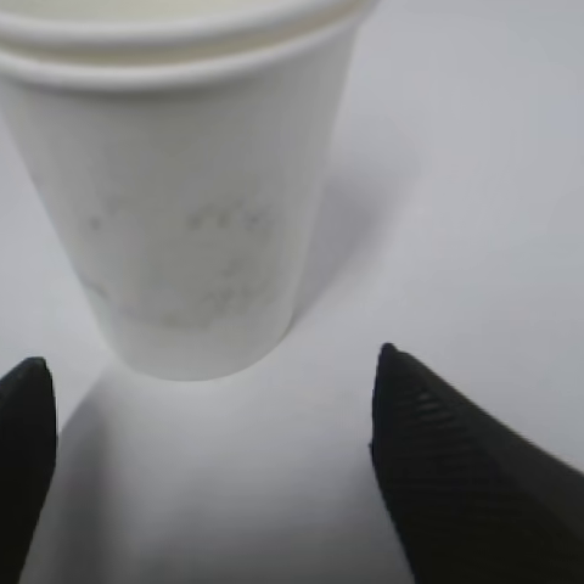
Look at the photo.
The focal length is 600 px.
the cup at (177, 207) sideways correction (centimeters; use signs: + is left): 0.6
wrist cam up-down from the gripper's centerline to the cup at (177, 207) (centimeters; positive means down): -4.2
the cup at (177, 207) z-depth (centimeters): 9.7
